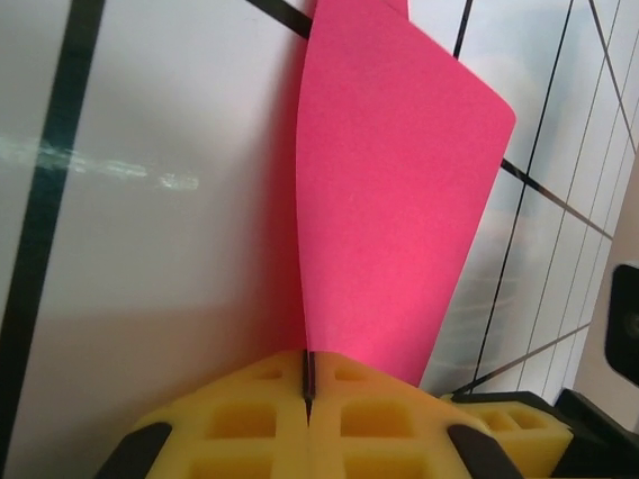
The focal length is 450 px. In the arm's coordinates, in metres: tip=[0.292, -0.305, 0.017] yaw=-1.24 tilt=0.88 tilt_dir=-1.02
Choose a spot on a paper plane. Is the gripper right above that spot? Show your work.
Paper plane: at (395, 198)
Where the gripper would land: (283, 359)
Offset right in the image ≈ 0.038 m
Offset up in the image ≈ 0.030 m
Image right, in the arm's axes = (cos(yaw), sin(yaw)) = (cos(-1.24), sin(-1.24)) = (0.325, -0.946)
Image up, in the arm's axes = (-sin(yaw), cos(yaw)) = (0.946, 0.325)
Move = offset right × image right + offset up × image up = 0.038 × (0.325, -0.946) + 0.030 × (0.946, 0.325) = (0.041, -0.026) m
New position = tip + move = (0.292, -0.305) + (0.041, -0.026) = (0.333, -0.331) m
Length of the move = √(0.041² + (-0.026)²) = 0.049 m
Lined up (within 0.02 m)? 0.049 ≥ 0.02, so no
